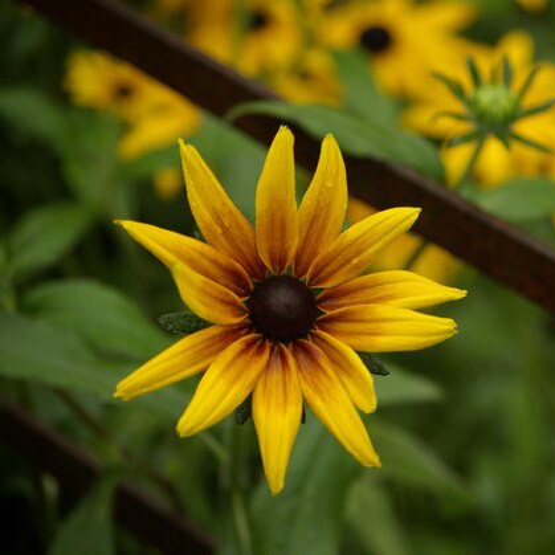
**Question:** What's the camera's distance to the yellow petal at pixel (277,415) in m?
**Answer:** Maybe 0.360 meters.

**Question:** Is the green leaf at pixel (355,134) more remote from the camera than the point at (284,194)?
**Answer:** Yes

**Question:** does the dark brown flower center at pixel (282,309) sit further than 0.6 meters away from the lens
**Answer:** No

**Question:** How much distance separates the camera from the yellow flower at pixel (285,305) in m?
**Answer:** Somewhere near 0.380 meters.

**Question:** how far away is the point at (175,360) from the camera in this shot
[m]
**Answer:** 0.355 meters, roughly.

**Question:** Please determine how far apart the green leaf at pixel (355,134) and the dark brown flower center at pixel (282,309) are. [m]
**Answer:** About 0.076 meters apart.

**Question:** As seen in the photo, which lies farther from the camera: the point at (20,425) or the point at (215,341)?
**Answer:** The point at (20,425) is further away.

